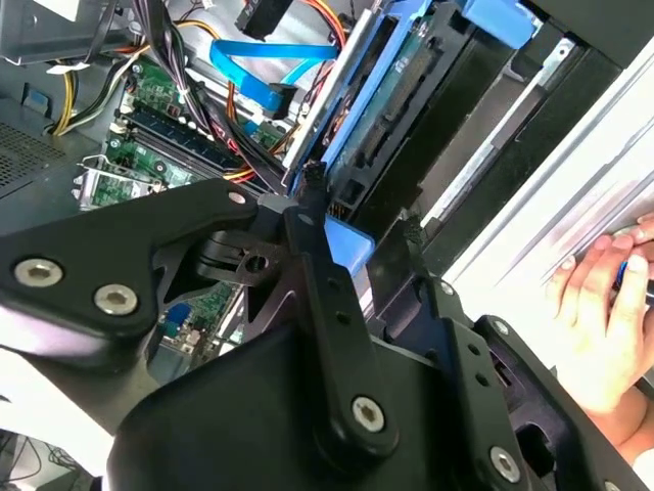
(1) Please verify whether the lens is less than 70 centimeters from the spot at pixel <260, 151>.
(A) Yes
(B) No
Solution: (A) Yes
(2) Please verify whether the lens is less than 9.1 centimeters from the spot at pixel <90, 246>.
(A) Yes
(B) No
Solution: (A) Yes
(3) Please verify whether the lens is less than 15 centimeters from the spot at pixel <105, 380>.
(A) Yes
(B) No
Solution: (A) Yes
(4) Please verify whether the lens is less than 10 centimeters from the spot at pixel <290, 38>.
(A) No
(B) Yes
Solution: (A) No
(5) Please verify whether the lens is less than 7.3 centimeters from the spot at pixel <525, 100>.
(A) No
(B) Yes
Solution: (A) No
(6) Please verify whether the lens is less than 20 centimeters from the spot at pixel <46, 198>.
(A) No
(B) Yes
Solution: (A) No
